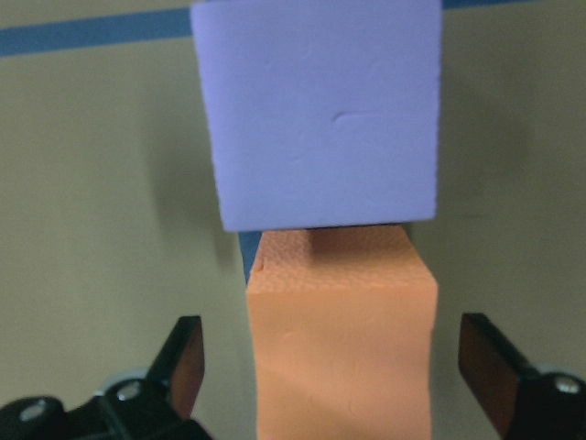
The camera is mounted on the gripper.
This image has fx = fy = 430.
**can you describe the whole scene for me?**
a purple block and an orange block sit right by each other over a plain beige-grey surface. the two dark fingers of a gripper come in from the bottom corners, one on each side of the orange block.

**Which one is less deep in the scene, the orange cube located at (343, 348) or the purple cube located at (320, 110)?**
the purple cube

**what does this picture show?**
it's a close-up of a purple block and an orange block, with an open gripper's fingers on either side of the orange one.

**How far from the purple cube located at (320, 110) is the orange cube located at (343, 348), in centimeters?**
6.9 cm

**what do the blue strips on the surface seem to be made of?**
tape, by the look of it

**From the viewpoint of this shot, is pixel (464, 370) under 24 cm away? Return a boolean.**
true

